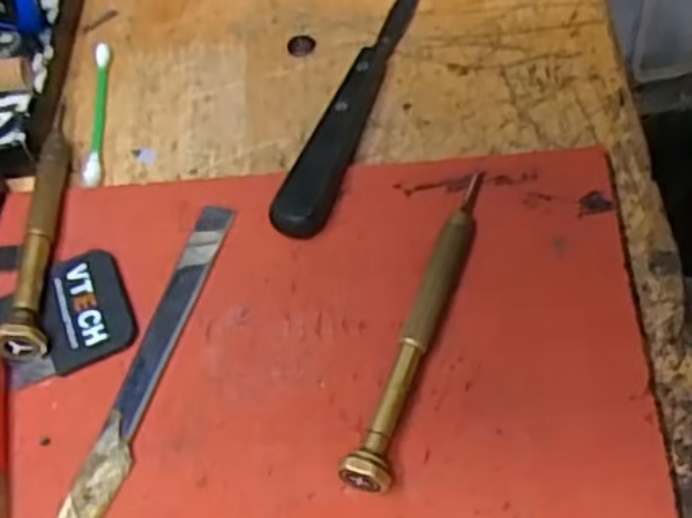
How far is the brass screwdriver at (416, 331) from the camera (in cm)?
23.7
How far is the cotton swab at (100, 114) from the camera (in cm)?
29.5
